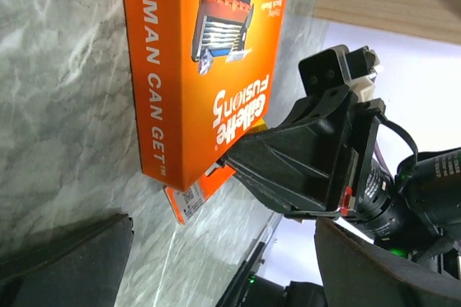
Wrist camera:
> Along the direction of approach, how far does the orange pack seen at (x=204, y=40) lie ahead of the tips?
Roughly 1.4 inches.
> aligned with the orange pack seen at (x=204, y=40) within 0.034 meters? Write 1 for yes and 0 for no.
0
